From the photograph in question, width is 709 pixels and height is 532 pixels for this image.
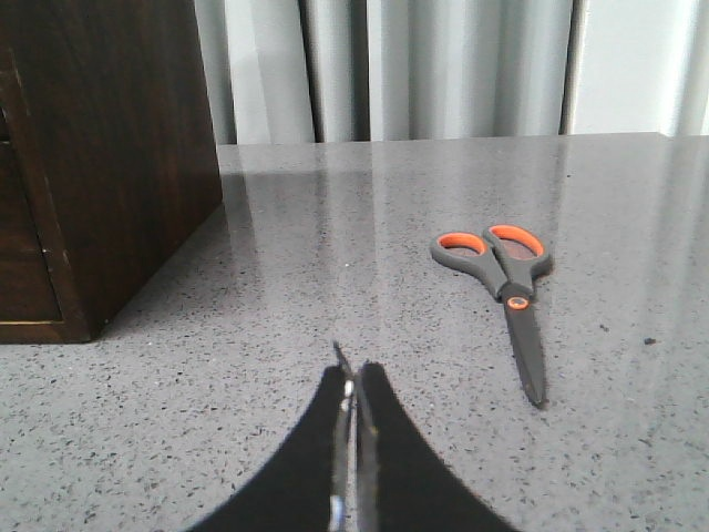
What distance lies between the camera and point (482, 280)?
0.35 meters

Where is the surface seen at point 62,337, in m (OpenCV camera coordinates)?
(-0.163, 0.046, 0.302)

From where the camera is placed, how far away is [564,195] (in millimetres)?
501

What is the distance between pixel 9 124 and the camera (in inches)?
9.85

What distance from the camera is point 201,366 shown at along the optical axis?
0.920 ft

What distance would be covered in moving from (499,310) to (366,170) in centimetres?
32.8

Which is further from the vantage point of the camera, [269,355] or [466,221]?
[466,221]

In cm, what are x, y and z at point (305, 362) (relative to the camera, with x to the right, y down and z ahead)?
(-2.7, 5.6, 27.9)

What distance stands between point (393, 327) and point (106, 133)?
7.85 inches

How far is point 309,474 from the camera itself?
0.07m

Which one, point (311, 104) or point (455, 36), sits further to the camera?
point (311, 104)

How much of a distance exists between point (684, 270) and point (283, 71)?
0.53 metres

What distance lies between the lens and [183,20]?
0.43 metres

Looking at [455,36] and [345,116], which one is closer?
[455,36]

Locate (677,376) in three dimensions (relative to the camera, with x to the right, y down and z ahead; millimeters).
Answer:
(149, 57, 255)

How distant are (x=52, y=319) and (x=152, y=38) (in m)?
0.20

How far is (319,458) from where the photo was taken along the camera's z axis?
77 mm

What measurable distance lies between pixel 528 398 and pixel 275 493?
0.20m

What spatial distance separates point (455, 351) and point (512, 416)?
52 millimetres

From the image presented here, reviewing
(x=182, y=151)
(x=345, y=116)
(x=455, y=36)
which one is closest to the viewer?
(x=182, y=151)

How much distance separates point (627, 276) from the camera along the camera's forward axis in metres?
0.35

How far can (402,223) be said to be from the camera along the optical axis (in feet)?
1.49

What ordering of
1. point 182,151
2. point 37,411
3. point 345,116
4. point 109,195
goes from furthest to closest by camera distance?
point 345,116 → point 182,151 → point 109,195 → point 37,411
